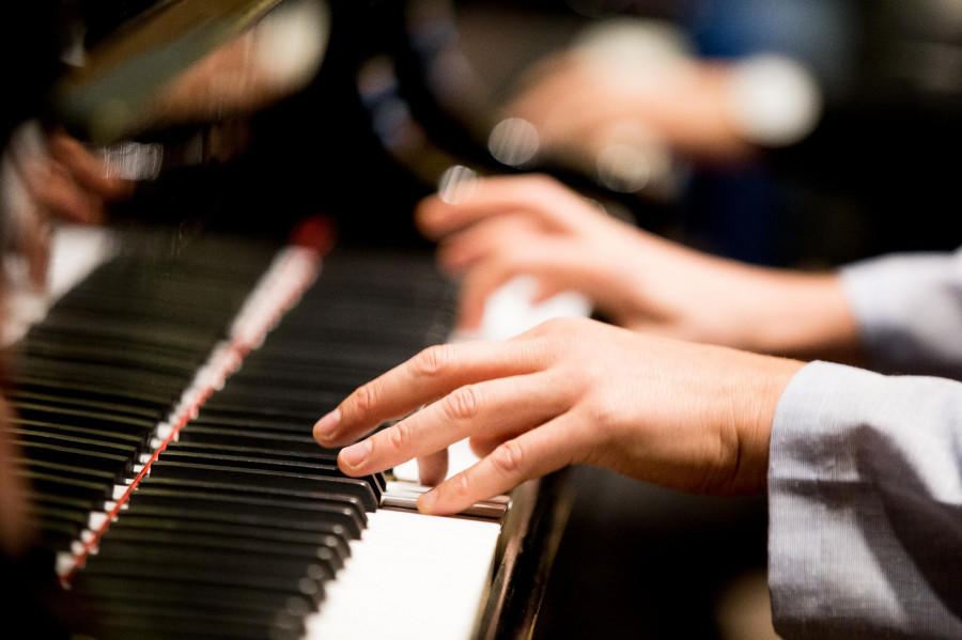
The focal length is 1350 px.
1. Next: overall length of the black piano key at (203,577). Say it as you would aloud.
Nine centimetres
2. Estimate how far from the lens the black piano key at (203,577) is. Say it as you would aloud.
Fifty-one centimetres
